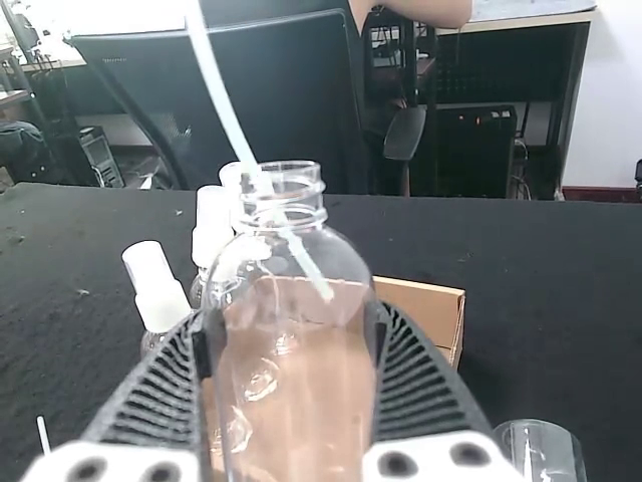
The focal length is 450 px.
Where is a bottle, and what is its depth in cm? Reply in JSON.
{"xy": [295, 340], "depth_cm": 11.3}
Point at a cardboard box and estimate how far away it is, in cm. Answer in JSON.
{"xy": [435, 306], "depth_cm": 29.4}
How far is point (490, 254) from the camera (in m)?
0.370
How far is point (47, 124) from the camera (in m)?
1.846
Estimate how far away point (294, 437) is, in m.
0.116
